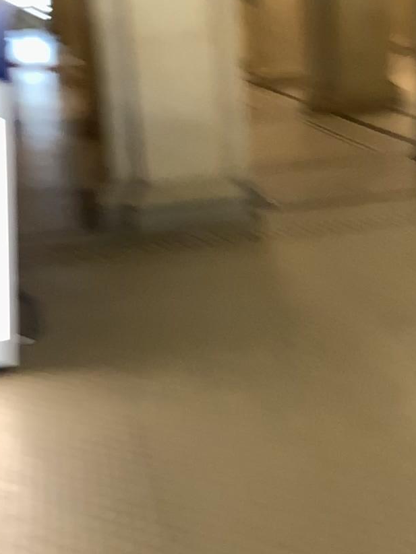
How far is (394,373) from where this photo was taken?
3948 mm

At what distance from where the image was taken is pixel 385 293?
4948 millimetres

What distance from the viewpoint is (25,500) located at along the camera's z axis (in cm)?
321

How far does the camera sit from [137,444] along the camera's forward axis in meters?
3.53

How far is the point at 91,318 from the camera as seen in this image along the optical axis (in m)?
4.90

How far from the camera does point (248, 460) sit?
3.34 metres

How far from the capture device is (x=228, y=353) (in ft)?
14.2

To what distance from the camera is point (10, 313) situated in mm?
4377
